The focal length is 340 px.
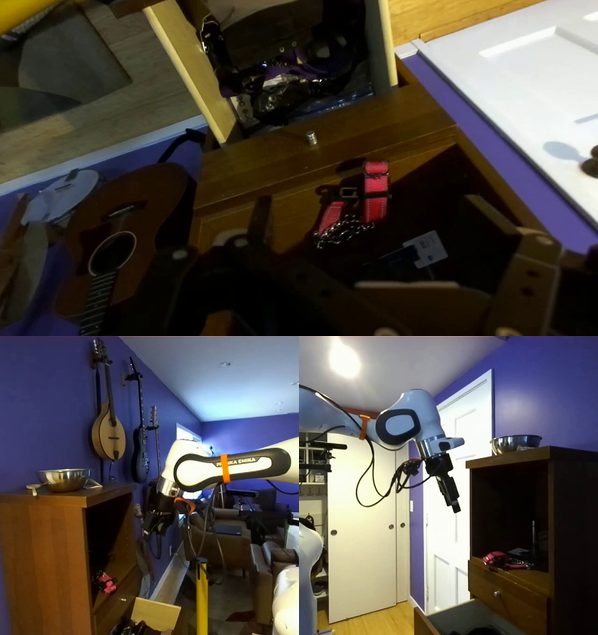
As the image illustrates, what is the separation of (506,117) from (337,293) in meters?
1.091

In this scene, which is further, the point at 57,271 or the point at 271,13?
the point at 57,271

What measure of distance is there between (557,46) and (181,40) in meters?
1.306

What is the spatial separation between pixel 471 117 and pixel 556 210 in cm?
39.3

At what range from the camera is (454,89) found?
1167mm

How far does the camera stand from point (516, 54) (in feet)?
4.067

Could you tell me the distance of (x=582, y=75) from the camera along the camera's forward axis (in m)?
1.040

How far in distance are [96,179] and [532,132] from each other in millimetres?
1403

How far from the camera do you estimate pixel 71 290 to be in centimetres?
77.4

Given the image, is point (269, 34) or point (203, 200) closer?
point (203, 200)

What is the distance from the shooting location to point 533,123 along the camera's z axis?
0.941m

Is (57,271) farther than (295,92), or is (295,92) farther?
(57,271)

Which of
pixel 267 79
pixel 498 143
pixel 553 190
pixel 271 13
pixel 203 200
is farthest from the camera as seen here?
pixel 498 143

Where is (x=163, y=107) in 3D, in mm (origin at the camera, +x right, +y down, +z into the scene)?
(-608, -278, 1511)

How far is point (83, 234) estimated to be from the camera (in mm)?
905

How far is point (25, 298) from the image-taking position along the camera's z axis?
0.913m

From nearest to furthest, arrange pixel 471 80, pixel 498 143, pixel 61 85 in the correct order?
pixel 498 143
pixel 471 80
pixel 61 85

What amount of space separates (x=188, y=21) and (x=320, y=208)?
38.1cm

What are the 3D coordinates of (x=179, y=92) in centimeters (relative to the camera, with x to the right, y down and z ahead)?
(-52.5, -33.6, 148.2)

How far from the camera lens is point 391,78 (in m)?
0.534

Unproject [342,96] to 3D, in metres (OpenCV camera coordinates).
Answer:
(0.079, -0.144, 0.664)

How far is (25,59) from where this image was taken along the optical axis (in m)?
1.306

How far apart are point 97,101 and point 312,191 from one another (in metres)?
1.366
